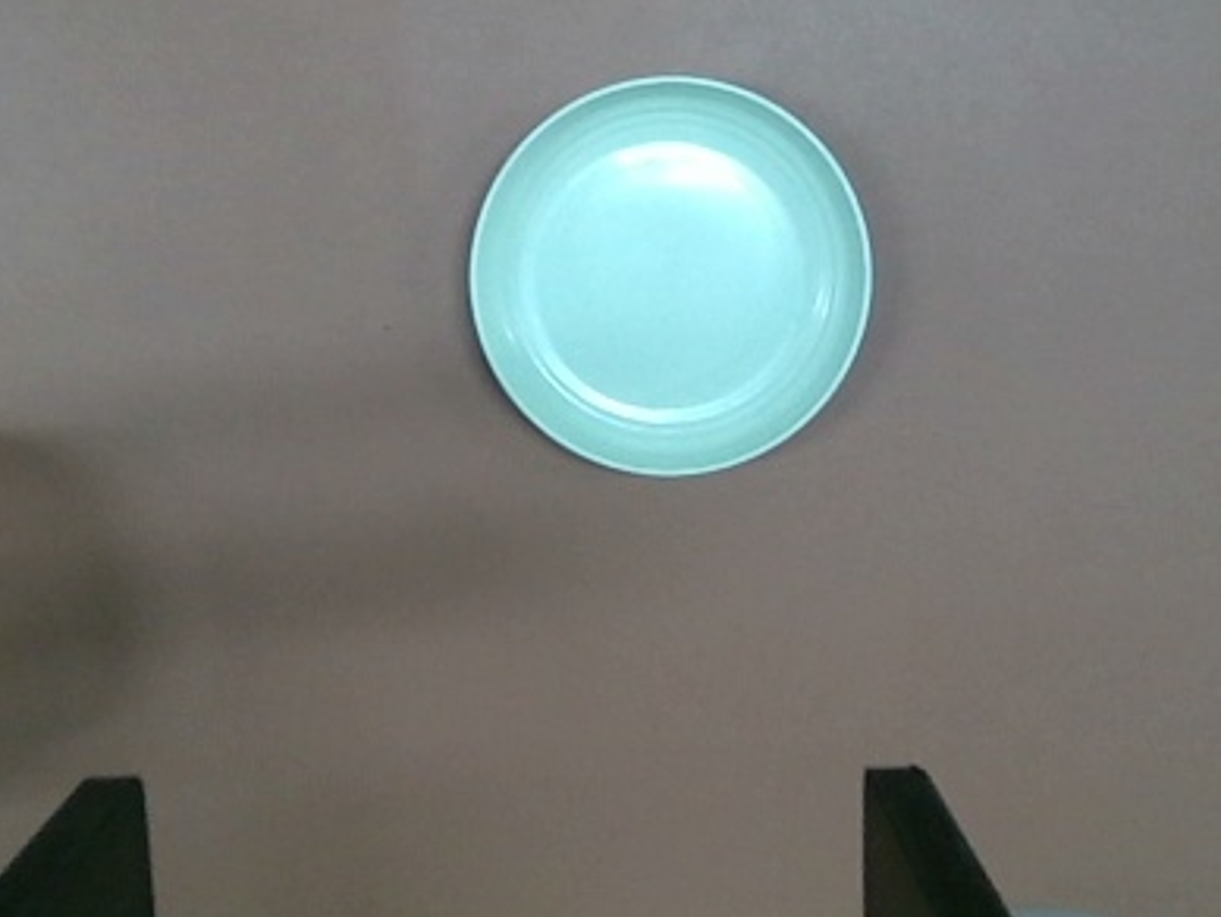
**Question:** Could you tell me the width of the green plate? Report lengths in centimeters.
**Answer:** 19.8

